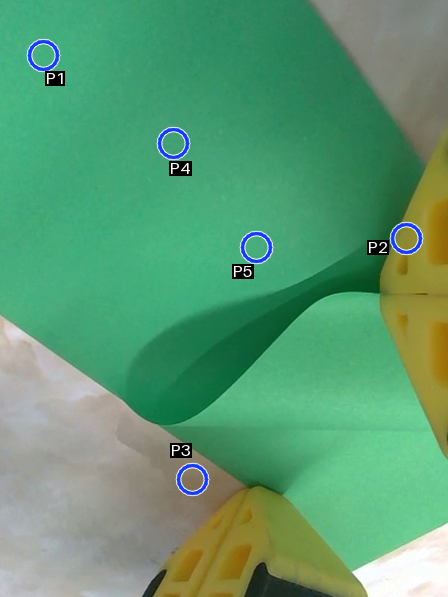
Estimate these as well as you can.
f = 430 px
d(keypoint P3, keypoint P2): 9.8 cm
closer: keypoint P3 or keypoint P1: Keypoint P1
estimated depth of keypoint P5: 9.3 cm
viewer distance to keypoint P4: 8.5 cm
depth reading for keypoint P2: 7.5 cm
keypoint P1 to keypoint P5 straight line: 5.4 cm
